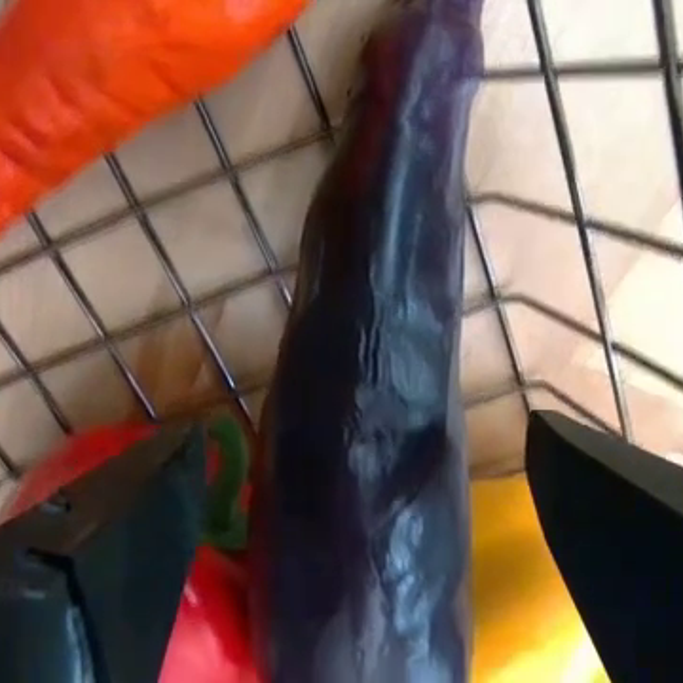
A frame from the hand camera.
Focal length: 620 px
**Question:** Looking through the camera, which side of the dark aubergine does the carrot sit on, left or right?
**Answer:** left

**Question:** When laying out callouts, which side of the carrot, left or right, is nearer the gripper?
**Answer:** right

